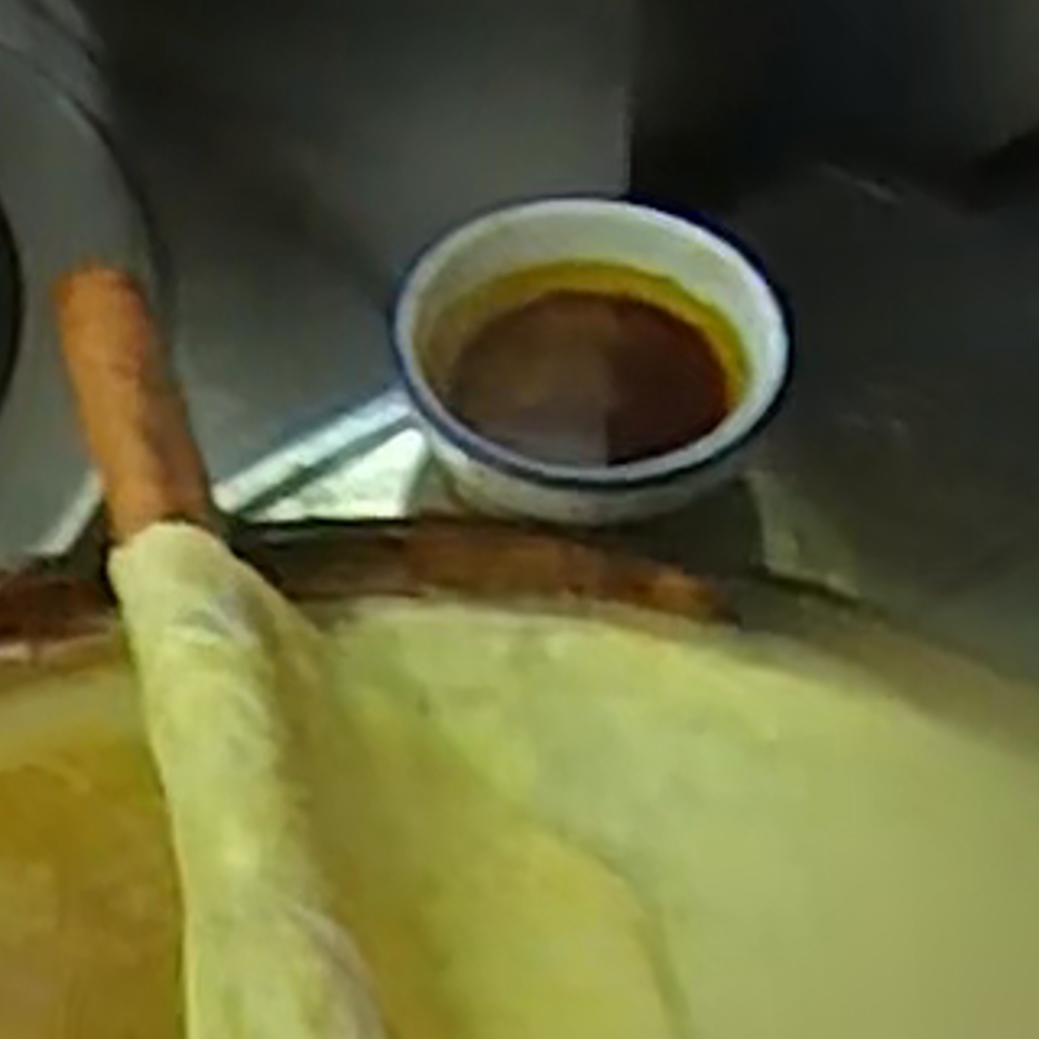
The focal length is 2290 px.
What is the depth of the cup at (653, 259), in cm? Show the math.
Edge pixels: (396, 362), (792, 362)
Real size: about 11.4 cm
Size in the image = 792 - 396 = 396 px
Distance = focal length * real size / size in the image = 2290 * 11.4 / 396 = 65.9 cm
